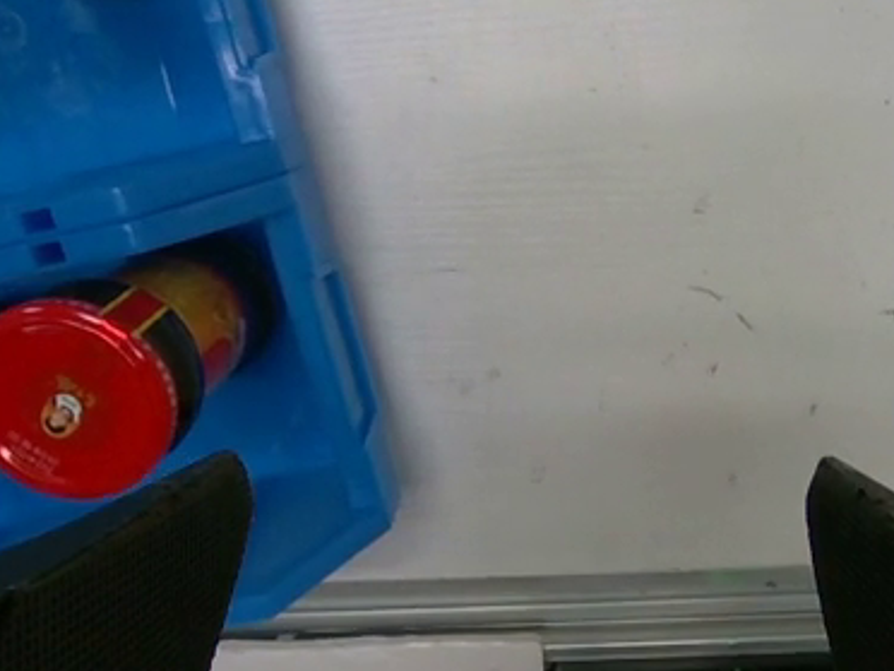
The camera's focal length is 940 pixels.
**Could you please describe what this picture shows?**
A jar with a red lid and a dark, colourful label leans in a blue plastic bin on a scuffed white surface, with dark gripper fingers at the lower left and right edges.

**Should the hand be moved left or right to match up with the aluminium rail at [758, 600]?**
right

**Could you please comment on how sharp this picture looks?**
The picture is somewhat soft and slightly blurry, though the main objects can still be made out.

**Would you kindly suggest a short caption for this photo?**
Red-lidded jar in a blue bin

